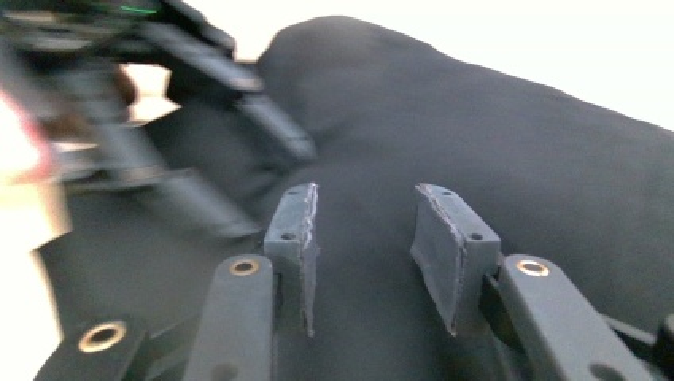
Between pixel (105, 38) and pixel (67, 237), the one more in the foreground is pixel (105, 38).
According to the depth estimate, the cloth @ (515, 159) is 16.8 cm from the camera.
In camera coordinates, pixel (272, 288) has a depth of 6.2 cm.
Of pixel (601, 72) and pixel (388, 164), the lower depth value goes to pixel (388, 164).
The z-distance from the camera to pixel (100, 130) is 12.5 cm.
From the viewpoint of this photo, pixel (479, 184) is 15.9 cm away.
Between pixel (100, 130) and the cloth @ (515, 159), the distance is 17.9 cm.
